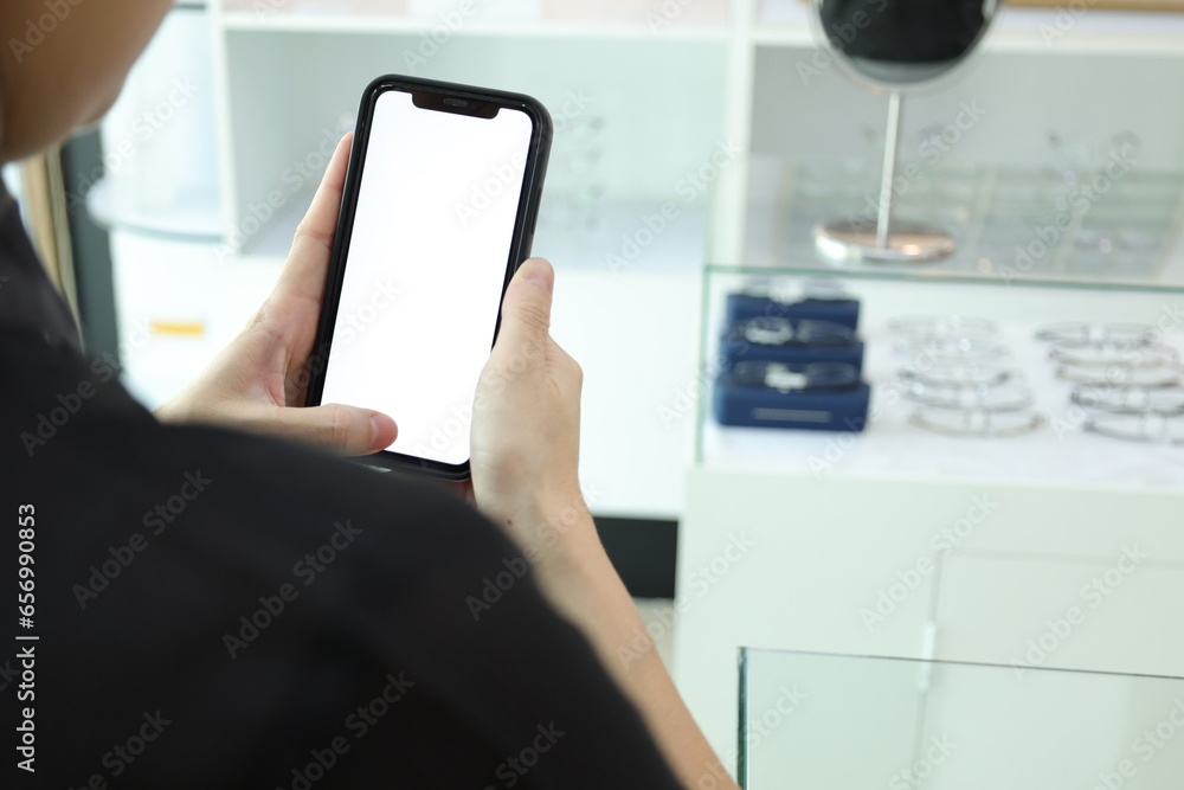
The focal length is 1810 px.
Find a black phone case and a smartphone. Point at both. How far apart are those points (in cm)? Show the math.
Black phone case: pixel (347, 220), depth ≈ 69.5 cm
Smartphone: pixel (428, 257), depth ≈ 70.3 cm
Difference across the image ≈ 3.3 cm
Depth difference = 70.3 - 69.5 = 0.8 cm
Straight-line distance = √(difference across the image² + depth difference²) = √(3.3² + 0.8²) = 3.4 cm
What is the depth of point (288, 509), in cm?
37.7
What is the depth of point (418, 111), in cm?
71.3
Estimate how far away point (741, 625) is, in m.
0.967
